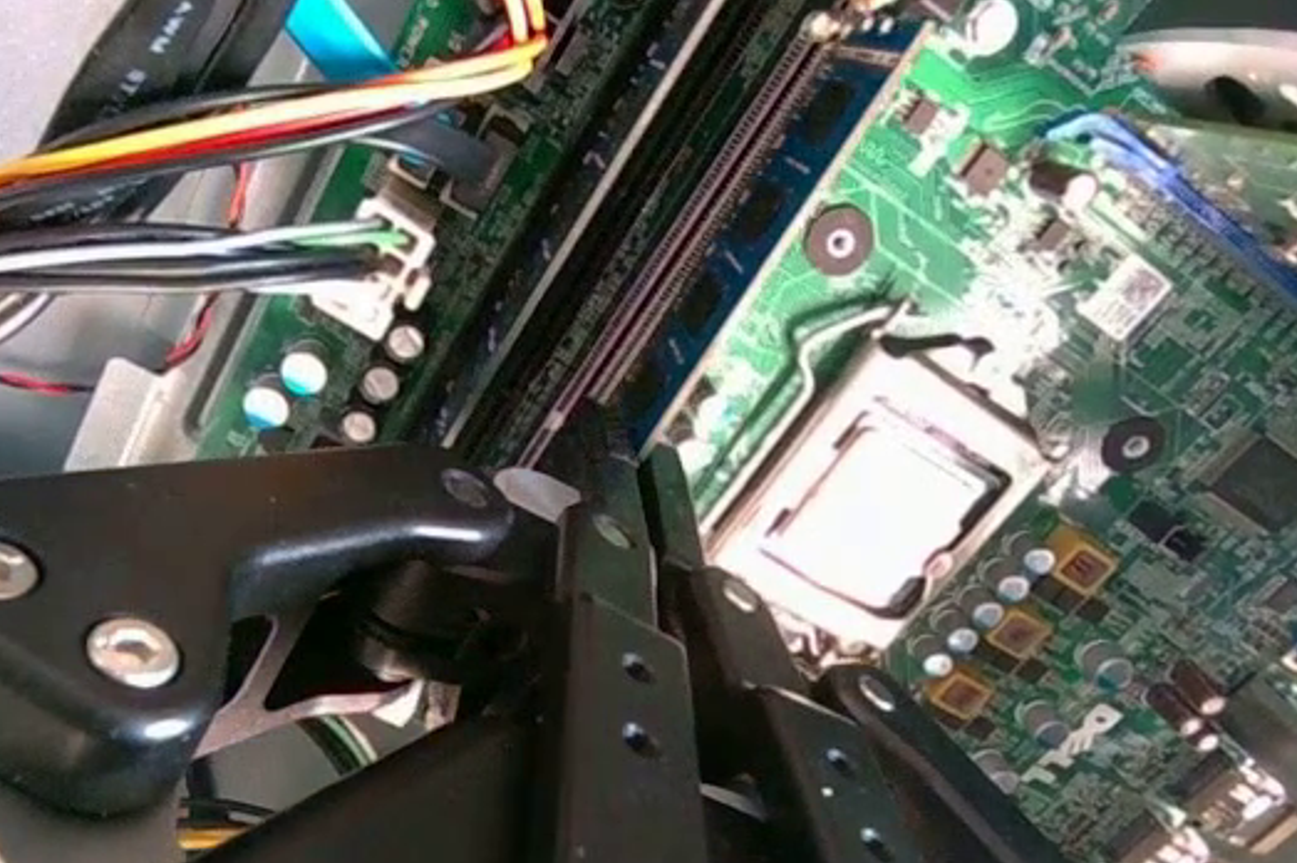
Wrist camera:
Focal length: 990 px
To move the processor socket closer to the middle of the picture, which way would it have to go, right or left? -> Left
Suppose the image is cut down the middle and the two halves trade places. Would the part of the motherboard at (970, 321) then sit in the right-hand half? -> No
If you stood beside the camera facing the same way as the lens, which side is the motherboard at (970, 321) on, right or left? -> Right
